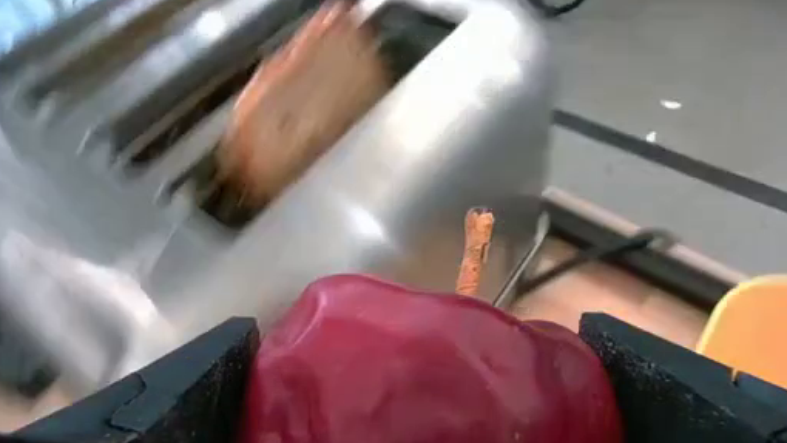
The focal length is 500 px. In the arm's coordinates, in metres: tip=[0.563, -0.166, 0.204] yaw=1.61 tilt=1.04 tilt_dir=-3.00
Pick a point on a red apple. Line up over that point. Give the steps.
Red apple: pixel (428, 394)
Where the gripper would land: (426, 327)
Offset right in the picture ≈ 0.001 m
Offset up in the picture ≈ -0.024 m
Picture right, in the arm's axes = (cos(yaw), sin(yaw)) = (cos(1.61), sin(1.61)) = (-0.039, 0.999)
Picture up, in the arm's axes = (-sin(yaw), cos(yaw)) = (-0.999, -0.039)
Move = offset right × picture right + offset up × picture up = 0.001 × (-0.039, 0.999) + (-0.024) × (-0.999, -0.039) = (0.024, 0.002) m
New position = tip + move = (0.563, -0.166) + (0.024, 0.002) = (0.587, -0.164) m
Length of the move = √(0.024² + 0.002²) = 0.024 m
Already lined up (within 0.02 m)? 0.024 ≥ 0.02, so no
